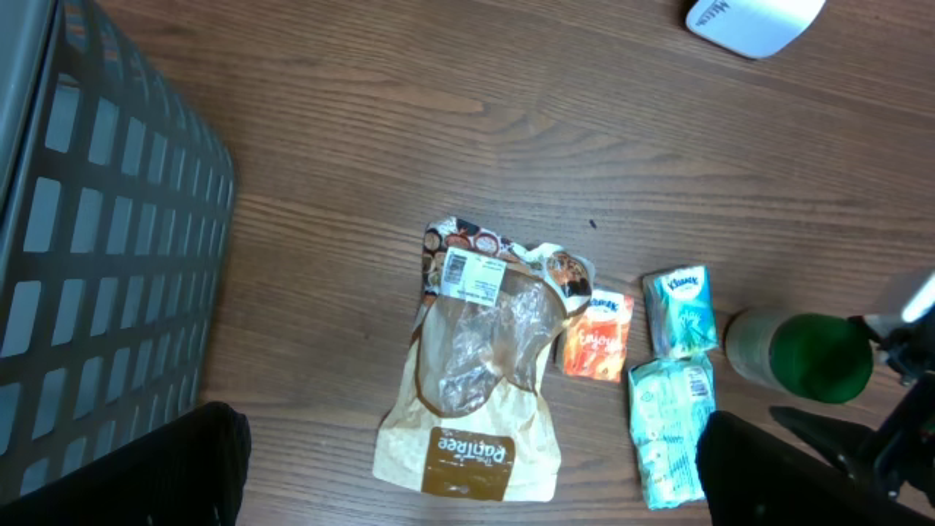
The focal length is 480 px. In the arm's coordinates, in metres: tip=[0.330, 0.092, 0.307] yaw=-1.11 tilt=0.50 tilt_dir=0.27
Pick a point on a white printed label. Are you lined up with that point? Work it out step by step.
White printed label: at (472, 275)
Where the gripper would land: (429, 317)
Gap right in the picture ≈ 0.034 m
Gap up in the picture ≈ 0.035 m
Picture right, in the arm's axes = (cos(yaw), sin(yaw)) = (cos(-1.11), sin(-1.11)) = (0.445, -0.896)
Picture up, in the arm's axes = (-sin(yaw), cos(yaw)) = (0.896, 0.445)
Move = gap right * picture right + gap up * picture up = 0.034 * (0.445, -0.896) + 0.035 * (0.896, 0.445) = (0.046, -0.015) m
Goal = tip + move = (0.330, 0.092) + (0.046, -0.015) = (0.376, 0.077) m
Length of the move = sqrt(0.046^2 + (-0.015)^2) = 0.048 m
Lined up (within 0.02 m)? 0.048 >= 0.02, so no
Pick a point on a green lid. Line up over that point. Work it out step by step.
Green lid: at (823, 352)
Where the gripper would land: (429, 317)
Gap right in the picture ≈ 0.291 m
Gap up in the picture ≈ -0.019 m
Picture right, in the arm's axes = (cos(yaw), sin(yaw)) = (cos(-1.11), sin(-1.11)) = (0.445, -0.896)
Picture up, in the arm's axes = (-sin(yaw), cos(yaw)) = (0.896, 0.445)
Move = gap right * picture right + gap up * picture up = 0.291 * (0.445, -0.896) + (-0.019) * (0.896, 0.445) = (0.112, -0.269) m
Goal = tip + move = (0.330, 0.092) + (0.112, -0.269) = (0.442, -0.177) m
Length of the move = sqrt(0.112^2 + (-0.269)^2) = 0.291 m
Already lined up (within 0.02 m)? 0.291 >= 0.02, so no
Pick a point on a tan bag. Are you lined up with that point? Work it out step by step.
Tan bag: at (465, 439)
Where the gripper would land: (429, 317)
Gap right in the picture ≈ 0.030 m
Gap up in the picture ≈ -0.094 m
Picture right, in the arm's axes = (cos(yaw), sin(yaw)) = (cos(-1.11), sin(-1.11)) = (0.445, -0.896)
Picture up, in the arm's axes = (-sin(yaw), cos(yaw)) = (0.896, 0.445)
Move = gap right * picture right + gap up * picture up = 0.030 * (0.445, -0.896) + (-0.094) * (0.896, 0.445) = (-0.071, -0.069) m
Goal = tip + move = (0.330, 0.092) + (-0.071, -0.069) = (0.259, 0.023) m
Length of the move = sqrt((-0.071)^2 + (-0.069)^2) = 0.099 m
Lined up (within 0.02 m)? 0.099 >= 0.02, so no
